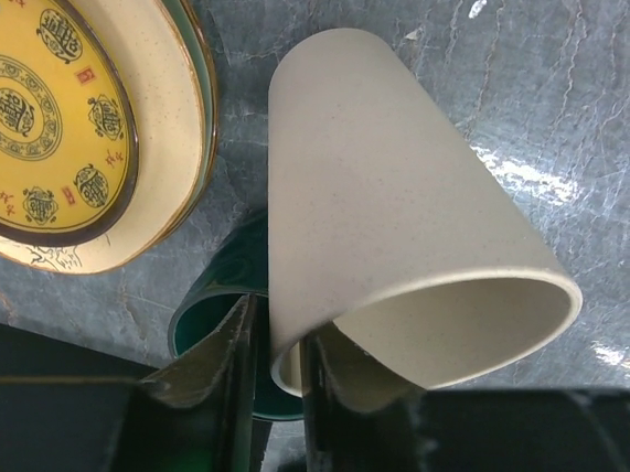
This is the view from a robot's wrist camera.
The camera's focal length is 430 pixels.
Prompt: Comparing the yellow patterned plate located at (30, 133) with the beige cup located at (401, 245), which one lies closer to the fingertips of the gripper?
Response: the beige cup

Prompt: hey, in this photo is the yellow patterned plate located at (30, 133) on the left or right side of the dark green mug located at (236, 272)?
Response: left

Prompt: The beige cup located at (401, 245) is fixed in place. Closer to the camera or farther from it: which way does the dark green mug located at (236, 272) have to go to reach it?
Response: closer

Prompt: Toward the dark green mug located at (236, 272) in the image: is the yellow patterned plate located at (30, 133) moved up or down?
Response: down

